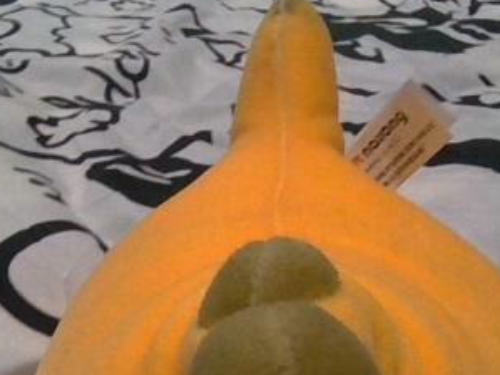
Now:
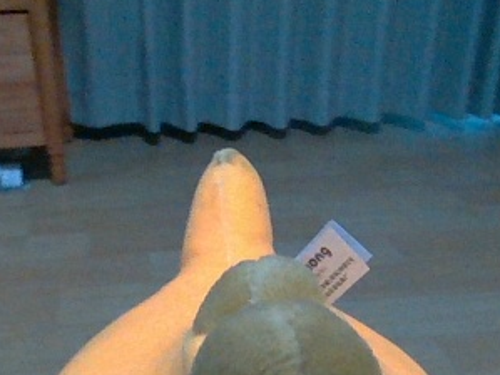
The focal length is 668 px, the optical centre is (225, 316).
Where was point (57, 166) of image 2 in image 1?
hidden
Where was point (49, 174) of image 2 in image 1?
hidden
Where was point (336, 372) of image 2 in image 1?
moved
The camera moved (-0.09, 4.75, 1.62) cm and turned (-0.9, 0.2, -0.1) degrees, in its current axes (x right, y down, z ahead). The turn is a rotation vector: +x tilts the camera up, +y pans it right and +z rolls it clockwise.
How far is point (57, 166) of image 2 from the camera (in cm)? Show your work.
Match in image 1: hidden, so can't triangulate
Depth by eye ≈ 163.9 cm
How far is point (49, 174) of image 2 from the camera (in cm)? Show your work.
Match in image 1: hidden, so can't triangulate
Depth by eye ≈ 173.4 cm
